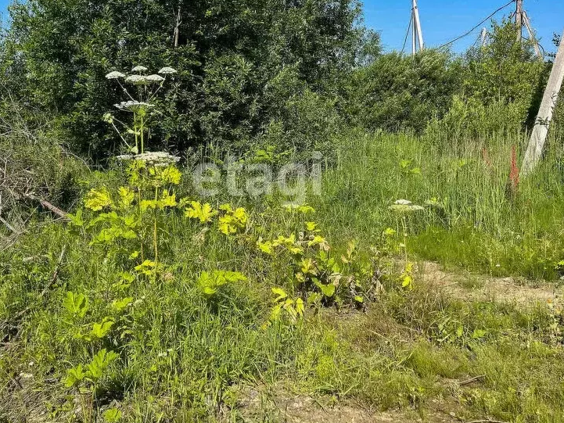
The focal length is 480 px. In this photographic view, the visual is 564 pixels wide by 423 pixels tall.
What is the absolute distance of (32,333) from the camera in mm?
2934

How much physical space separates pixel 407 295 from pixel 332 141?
165 inches

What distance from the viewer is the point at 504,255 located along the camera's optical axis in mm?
4496

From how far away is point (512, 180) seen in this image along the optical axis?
584 cm

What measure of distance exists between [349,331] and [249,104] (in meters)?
3.91

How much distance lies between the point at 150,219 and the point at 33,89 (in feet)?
13.1

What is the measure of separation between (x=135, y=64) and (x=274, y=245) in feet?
10.8

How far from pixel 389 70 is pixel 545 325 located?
11.0 m

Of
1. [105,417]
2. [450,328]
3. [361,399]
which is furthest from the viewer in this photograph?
[450,328]

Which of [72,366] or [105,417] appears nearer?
[105,417]

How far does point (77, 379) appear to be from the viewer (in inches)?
87.8

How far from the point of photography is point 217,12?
5.83 meters

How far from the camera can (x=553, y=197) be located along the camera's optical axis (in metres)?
6.10

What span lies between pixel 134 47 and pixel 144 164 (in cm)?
252

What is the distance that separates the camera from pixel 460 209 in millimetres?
5513

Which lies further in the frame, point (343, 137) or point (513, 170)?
point (343, 137)

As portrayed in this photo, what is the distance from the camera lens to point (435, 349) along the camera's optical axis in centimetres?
305

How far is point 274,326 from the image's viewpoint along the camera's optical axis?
3.04 meters

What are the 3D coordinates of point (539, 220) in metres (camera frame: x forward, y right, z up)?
(5.30, 2.76, -0.08)

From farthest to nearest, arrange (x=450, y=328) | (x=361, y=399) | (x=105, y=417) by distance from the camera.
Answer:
(x=450, y=328), (x=361, y=399), (x=105, y=417)

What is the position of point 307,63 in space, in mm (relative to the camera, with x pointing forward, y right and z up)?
(11609, 631, 3652)

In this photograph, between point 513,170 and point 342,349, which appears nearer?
point 342,349

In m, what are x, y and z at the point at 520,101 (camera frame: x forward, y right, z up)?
(10.16, 5.00, 2.33)
